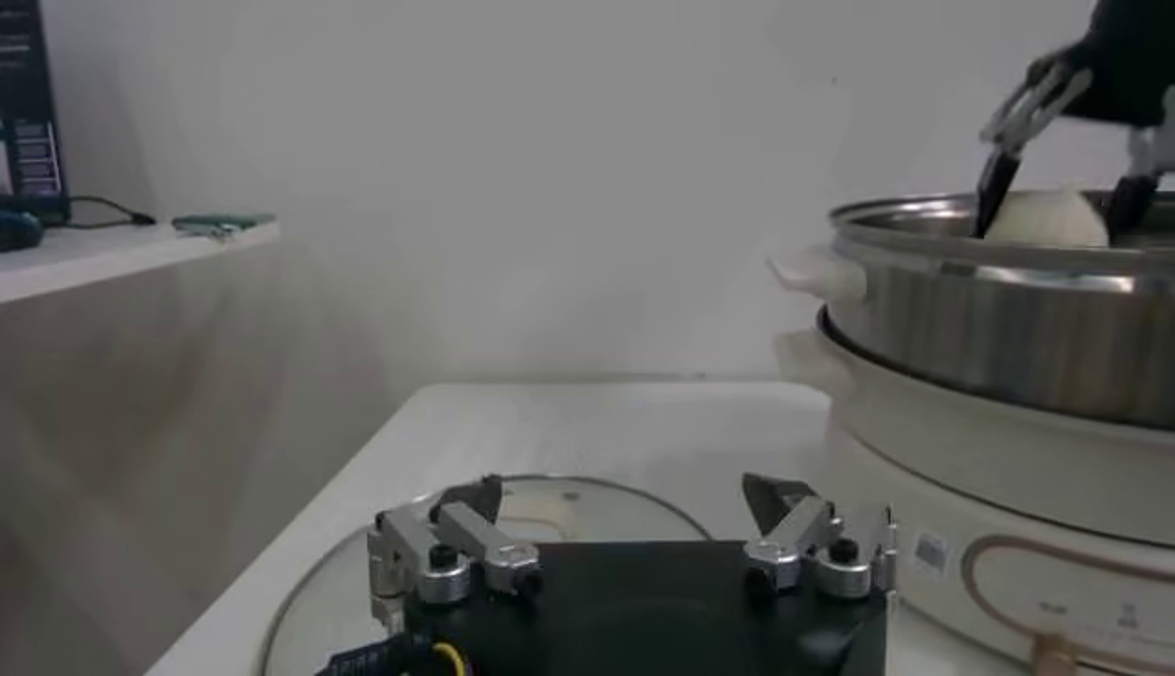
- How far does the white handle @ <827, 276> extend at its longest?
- About 49 mm
